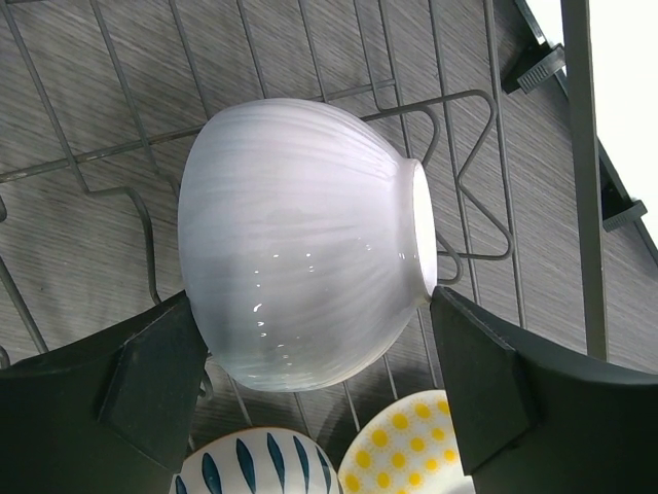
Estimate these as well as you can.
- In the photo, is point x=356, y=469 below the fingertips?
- Yes.
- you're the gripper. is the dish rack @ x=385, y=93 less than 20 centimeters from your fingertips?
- Yes.
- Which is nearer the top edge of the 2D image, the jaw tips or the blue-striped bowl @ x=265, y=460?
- The jaw tips.
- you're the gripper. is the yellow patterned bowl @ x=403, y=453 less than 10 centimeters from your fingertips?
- No.
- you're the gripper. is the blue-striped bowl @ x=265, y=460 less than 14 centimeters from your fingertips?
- Yes.
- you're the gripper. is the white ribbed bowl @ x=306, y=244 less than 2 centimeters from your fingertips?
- No.
